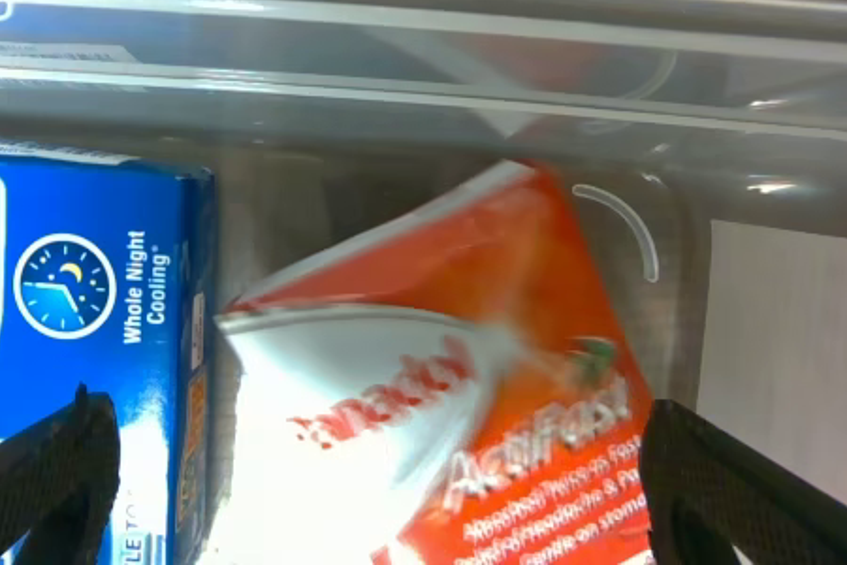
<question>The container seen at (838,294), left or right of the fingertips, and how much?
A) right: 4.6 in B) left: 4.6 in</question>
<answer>A)</answer>
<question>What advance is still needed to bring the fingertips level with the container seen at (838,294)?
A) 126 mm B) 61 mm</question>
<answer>B)</answer>
